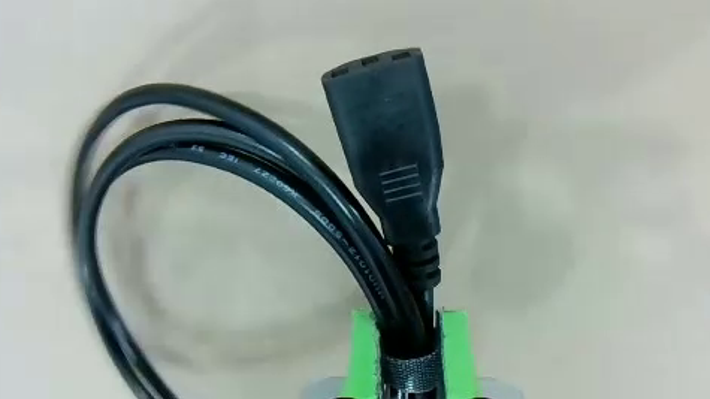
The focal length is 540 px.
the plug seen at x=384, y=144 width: 2 cm
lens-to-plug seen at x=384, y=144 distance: 12 cm
